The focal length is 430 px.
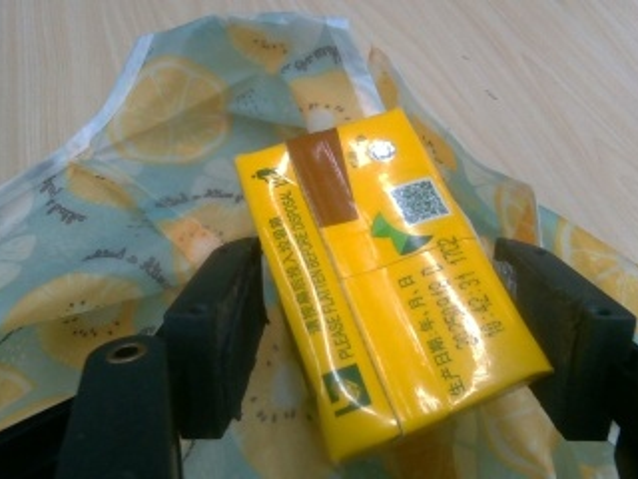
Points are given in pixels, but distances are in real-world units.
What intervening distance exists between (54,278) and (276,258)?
9.9 cm

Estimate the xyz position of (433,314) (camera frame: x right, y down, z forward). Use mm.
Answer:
(17, 11, 65)

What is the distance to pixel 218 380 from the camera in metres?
0.069

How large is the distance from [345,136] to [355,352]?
0.129ft

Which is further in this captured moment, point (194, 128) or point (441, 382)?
point (194, 128)

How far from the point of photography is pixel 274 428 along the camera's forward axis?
0.310 feet

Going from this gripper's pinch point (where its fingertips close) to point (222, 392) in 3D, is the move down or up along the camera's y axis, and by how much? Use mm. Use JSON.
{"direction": "down", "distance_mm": 18}

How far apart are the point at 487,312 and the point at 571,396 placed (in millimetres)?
23

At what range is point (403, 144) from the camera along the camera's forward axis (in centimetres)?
7.9

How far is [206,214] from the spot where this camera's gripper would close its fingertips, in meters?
0.081

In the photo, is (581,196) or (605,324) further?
(581,196)

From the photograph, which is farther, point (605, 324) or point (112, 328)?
point (112, 328)

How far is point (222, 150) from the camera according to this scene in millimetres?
183

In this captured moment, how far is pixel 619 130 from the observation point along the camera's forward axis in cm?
23.6

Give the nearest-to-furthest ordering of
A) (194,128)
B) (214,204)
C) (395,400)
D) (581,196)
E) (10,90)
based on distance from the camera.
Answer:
(395,400)
(214,204)
(194,128)
(581,196)
(10,90)

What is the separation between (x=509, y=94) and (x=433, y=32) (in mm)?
67

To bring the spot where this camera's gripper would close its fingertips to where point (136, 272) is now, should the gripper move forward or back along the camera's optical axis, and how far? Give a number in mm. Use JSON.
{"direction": "forward", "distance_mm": 32}

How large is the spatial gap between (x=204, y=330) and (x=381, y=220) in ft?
0.109

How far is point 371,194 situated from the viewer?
0.074 metres

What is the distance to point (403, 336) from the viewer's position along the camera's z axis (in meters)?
0.064

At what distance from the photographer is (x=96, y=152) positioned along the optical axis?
18.0 cm

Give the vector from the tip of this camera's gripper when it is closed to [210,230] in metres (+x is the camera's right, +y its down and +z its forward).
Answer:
(-0.054, -0.010, 0.052)

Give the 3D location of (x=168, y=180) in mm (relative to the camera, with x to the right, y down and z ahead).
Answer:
(-60, -24, 176)

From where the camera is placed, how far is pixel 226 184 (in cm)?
17.6

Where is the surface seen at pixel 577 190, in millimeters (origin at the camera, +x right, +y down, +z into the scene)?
(133, -25, 217)

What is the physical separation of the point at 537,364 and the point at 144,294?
0.122 metres

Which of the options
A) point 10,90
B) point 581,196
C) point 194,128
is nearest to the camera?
point 194,128
